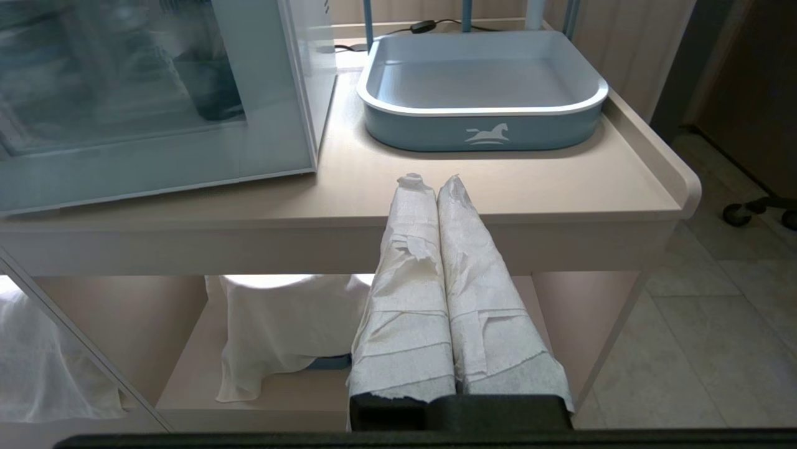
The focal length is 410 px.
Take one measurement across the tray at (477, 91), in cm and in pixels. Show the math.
Real size: about 33.4 cm
Endpoints: (359, 95), (608, 88)
Apparent size = sqrt((608 - 359)^2 + (95 - 88)^2) = 249 px
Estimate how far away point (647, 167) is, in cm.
49.2
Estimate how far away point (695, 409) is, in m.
1.156
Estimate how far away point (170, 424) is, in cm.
84.0
